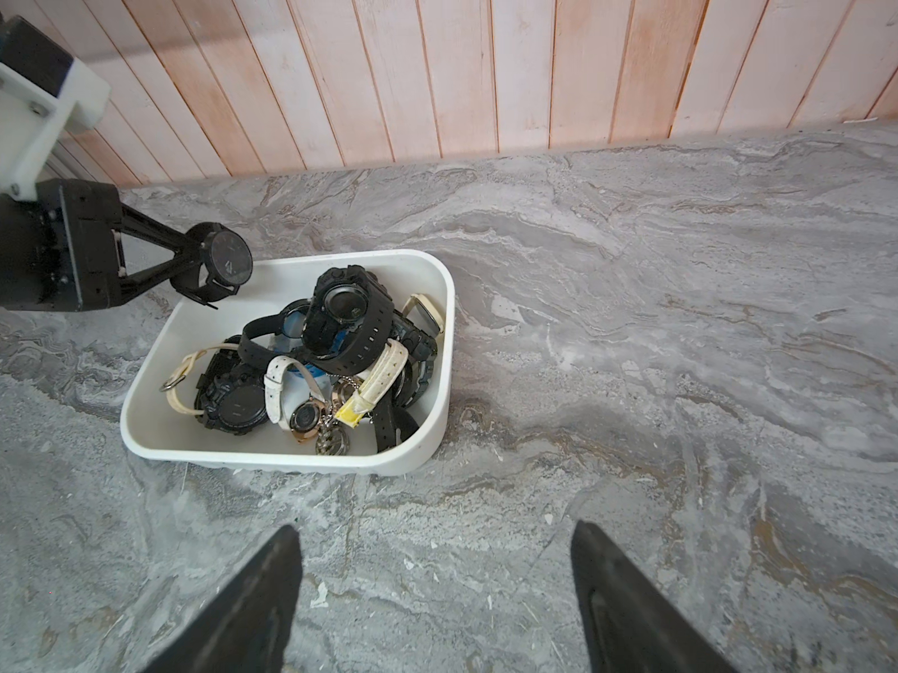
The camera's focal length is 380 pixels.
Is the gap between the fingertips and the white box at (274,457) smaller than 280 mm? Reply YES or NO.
YES
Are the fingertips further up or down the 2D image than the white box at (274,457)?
The fingertips are further down in the 2D image.
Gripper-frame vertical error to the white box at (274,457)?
You'd move 8.1 cm down.
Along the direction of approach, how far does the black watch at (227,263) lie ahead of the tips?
19.9 cm more.
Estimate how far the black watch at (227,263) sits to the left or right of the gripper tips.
Best guess: 15.5 cm left.
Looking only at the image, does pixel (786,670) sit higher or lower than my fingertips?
Pixel (786,670) is lower in the image.
